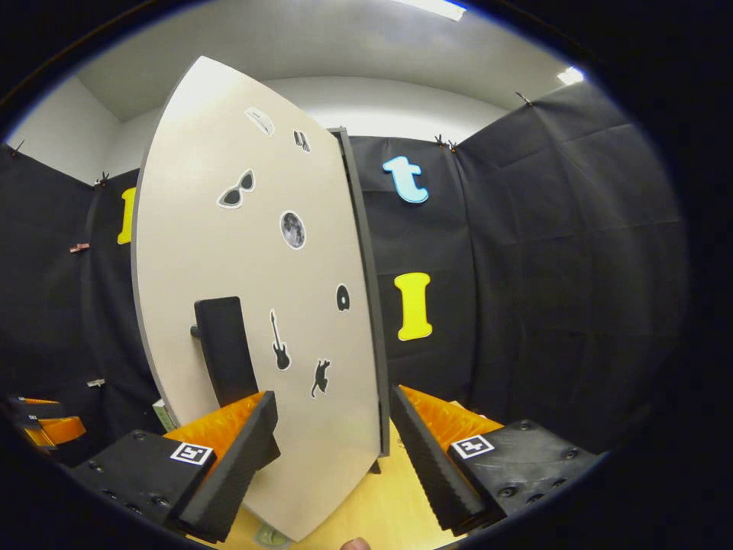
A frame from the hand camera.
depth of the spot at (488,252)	36 inches
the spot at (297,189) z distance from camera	10 inches
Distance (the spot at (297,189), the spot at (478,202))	36 inches
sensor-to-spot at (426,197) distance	37 inches
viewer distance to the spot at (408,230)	36 inches
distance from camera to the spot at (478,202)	37 inches
